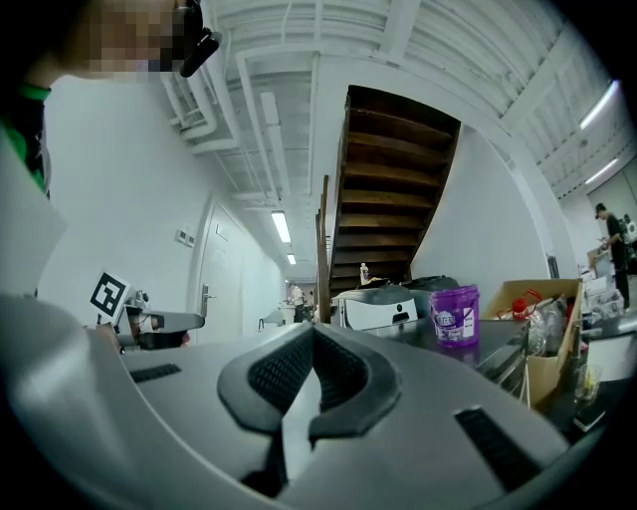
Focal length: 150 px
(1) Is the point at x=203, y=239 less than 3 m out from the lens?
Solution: Yes
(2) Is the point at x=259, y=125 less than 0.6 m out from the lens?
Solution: No
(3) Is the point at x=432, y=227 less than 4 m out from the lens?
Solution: Yes
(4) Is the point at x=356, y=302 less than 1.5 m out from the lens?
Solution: Yes
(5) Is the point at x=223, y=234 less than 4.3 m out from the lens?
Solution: Yes
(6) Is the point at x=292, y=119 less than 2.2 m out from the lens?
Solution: Yes
